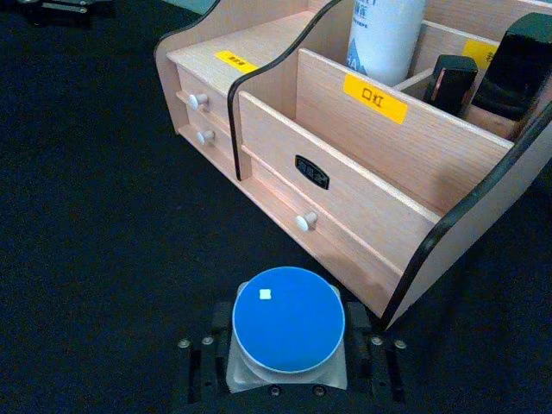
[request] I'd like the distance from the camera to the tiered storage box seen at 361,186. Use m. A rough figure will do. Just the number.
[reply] 0.18
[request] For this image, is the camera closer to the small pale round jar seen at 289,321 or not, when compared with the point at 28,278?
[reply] yes
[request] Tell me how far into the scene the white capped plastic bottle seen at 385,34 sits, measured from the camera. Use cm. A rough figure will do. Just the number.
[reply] 21
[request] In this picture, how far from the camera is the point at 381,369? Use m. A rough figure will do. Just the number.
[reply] 0.13
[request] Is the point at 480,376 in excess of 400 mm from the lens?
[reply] no
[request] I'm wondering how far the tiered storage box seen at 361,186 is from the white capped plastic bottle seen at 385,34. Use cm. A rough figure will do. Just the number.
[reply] 10
